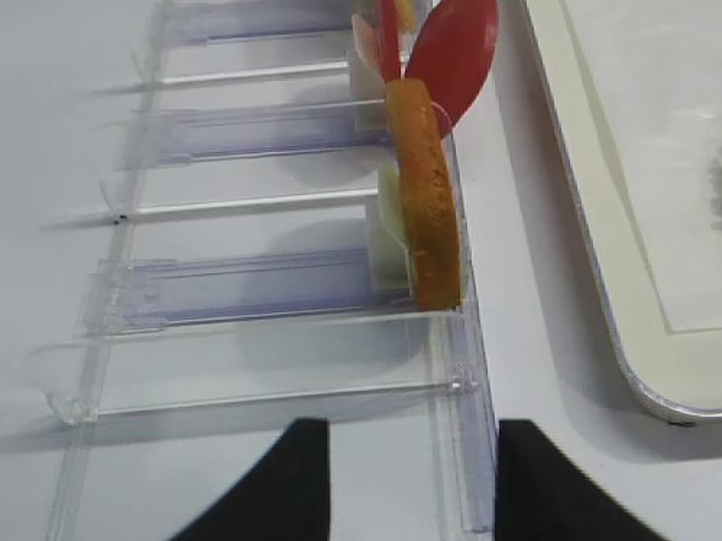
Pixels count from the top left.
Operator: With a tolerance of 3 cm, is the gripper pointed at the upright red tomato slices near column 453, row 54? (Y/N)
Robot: N.
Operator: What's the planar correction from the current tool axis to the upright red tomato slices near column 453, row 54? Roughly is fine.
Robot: 1 in right, 2 in up.
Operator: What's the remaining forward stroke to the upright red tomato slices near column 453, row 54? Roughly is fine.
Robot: Approximately 11 in.
